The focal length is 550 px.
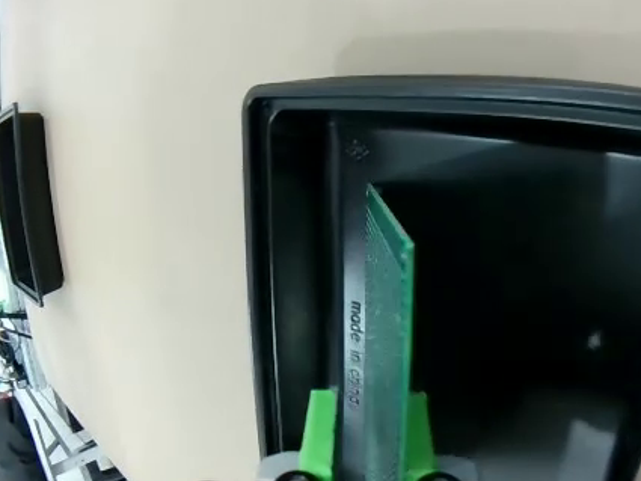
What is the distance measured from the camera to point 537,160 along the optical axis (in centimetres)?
13.4

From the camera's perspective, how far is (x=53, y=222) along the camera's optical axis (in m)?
0.463

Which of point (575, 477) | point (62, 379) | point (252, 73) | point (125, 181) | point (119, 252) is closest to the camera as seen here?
point (575, 477)

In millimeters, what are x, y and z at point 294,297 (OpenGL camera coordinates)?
(-9, -20, -191)

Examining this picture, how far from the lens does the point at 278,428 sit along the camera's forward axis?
19.9 cm

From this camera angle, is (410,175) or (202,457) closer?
(410,175)

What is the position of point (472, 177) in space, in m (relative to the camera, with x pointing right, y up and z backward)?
(0.043, 0.019, -0.150)

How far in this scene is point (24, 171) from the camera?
0.432m

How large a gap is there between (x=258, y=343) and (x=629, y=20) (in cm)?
15.4

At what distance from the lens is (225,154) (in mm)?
240

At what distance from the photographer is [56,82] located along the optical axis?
0.405 metres

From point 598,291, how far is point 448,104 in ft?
0.205

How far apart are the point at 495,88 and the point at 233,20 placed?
0.147m

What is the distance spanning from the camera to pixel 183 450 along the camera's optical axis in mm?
349

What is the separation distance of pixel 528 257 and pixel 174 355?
0.242m

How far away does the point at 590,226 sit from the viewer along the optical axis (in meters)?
0.127

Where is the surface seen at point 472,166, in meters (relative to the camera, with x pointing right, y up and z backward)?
(0.043, 0.022, -0.149)

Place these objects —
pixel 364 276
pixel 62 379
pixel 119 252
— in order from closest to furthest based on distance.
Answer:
pixel 364 276 < pixel 119 252 < pixel 62 379

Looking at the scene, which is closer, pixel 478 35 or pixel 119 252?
pixel 478 35

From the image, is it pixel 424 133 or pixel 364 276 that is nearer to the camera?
pixel 424 133

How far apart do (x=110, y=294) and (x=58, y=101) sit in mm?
170

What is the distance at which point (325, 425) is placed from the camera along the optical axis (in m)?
0.126
